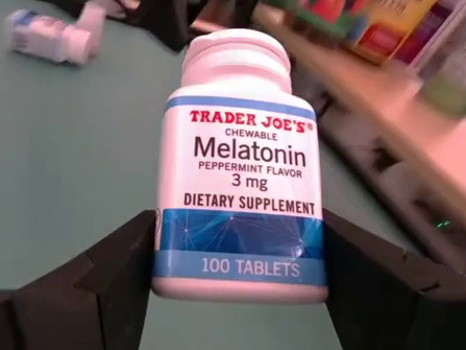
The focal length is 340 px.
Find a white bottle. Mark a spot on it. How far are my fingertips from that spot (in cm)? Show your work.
Where the fingertips would meet: at (230, 221), depth ≈ 10.9 cm
White bottle: at (42, 37), depth ≈ 37.1 cm
Forward = object depth − fingertip depth = 37.1 − 10.9 = 26.2 cm
Right of the fingertips ≈ -18.2 cm
Down from the fingertips ≈ -15.8 cm
Distance = √(forward² + right² + down²) = √(26.2² + (-18.2)² + (-15.8)²) = 35.6 cm
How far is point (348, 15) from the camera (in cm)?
29.4
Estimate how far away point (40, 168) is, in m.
0.274
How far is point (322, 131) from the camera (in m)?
0.525
